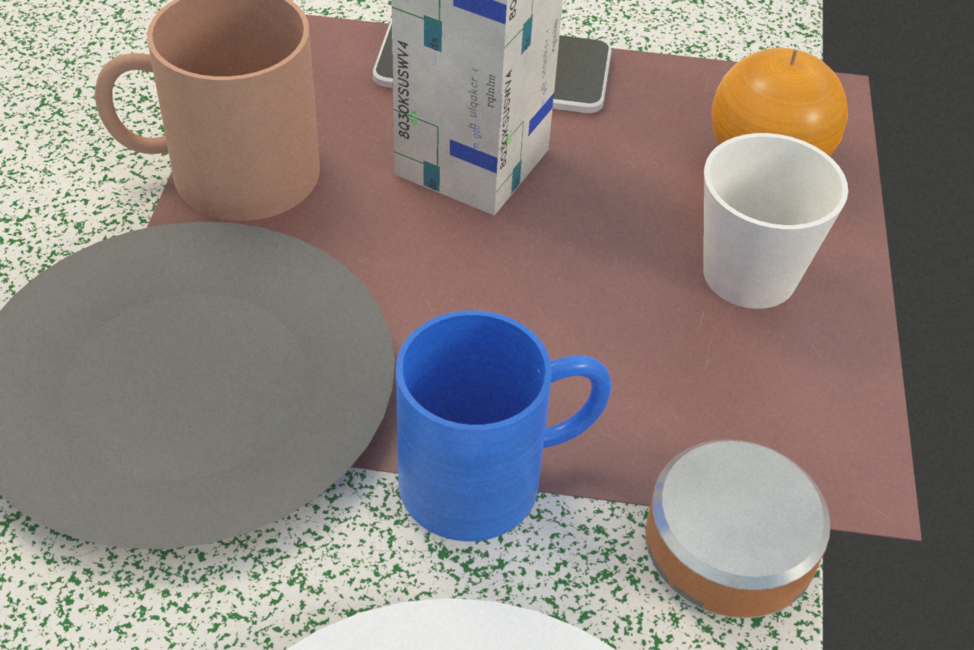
Estimate, in the real 3D scene, the distance from the spot at (317,113) to the mug at (230,120).
around 13.5 centimetres
Depth comparison between the can at (736,528) and the cup at (771,195): which is farther?
the cup
Tell me how far into the scene the mug at (230,120) sits, measured from the camera.
around 72.0 centimetres
distance from camera to the spot at (317,113)?
around 84.9 centimetres
Compute the depth of the spot at (448,365) in camera coordinates.
around 63.6 centimetres
